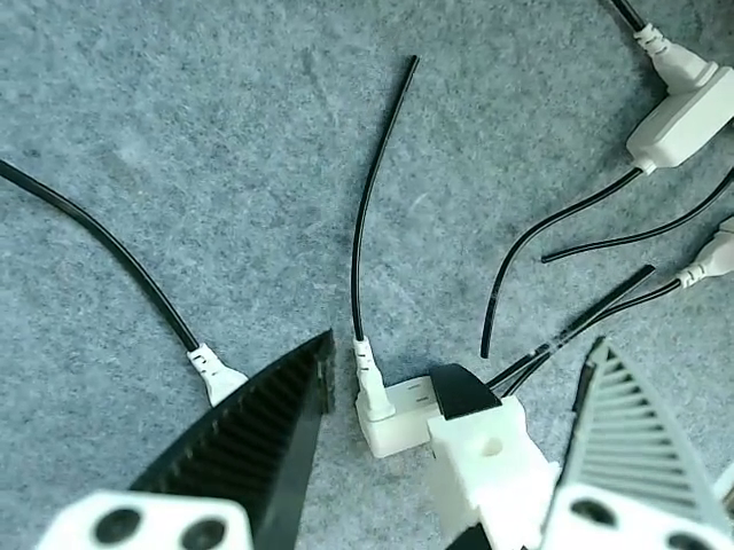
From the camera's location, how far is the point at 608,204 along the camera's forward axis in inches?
10.80

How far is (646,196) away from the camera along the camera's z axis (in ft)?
0.918

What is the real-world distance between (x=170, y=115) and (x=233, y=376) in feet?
0.380

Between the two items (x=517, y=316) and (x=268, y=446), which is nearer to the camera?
(x=268, y=446)

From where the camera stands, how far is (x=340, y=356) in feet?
0.850

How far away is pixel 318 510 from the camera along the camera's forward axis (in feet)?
0.930

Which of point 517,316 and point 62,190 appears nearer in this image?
point 62,190

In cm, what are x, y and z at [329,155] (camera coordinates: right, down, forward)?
(-1.7, -5.3, 22.7)

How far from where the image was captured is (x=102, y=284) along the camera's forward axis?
21.8 centimetres

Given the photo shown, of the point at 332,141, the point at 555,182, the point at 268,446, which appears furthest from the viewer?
the point at 555,182

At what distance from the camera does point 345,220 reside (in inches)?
9.38

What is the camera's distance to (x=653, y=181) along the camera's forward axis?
0.278m

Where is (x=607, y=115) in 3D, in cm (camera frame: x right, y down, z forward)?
(11.9, -7.9, 25.9)

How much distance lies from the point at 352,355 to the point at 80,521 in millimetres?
192

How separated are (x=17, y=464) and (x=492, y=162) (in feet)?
0.847

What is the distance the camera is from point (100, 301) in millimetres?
220

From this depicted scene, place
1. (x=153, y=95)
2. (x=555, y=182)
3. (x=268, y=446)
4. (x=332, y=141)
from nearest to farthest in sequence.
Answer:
(x=268, y=446) < (x=153, y=95) < (x=332, y=141) < (x=555, y=182)

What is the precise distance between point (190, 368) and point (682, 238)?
274 mm

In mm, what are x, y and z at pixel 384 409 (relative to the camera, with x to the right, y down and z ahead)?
(8, 65, 250)

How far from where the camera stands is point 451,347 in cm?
27.4

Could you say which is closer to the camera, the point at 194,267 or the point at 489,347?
the point at 194,267

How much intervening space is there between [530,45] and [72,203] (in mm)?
208
